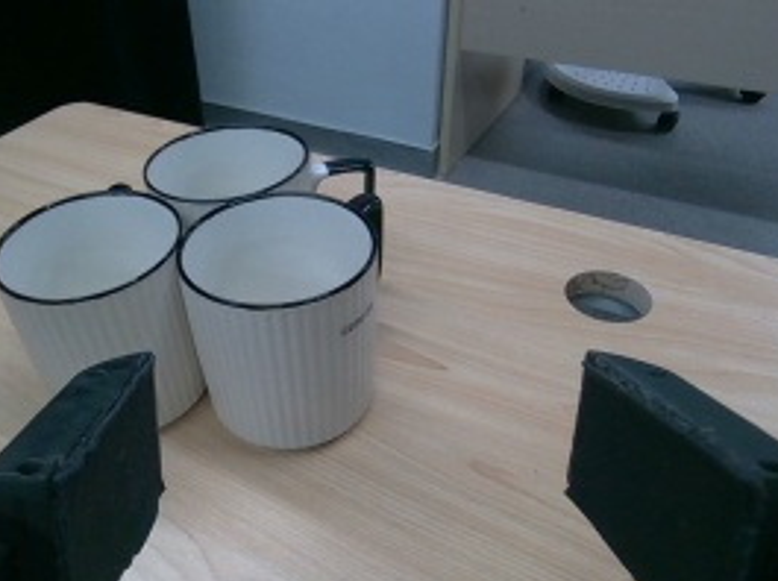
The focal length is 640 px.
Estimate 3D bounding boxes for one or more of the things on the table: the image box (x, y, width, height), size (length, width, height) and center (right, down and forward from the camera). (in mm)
- white ribbed mug: [179, 194, 203, 255]; [96, 90, 96]; [-44, 16, 307] mm

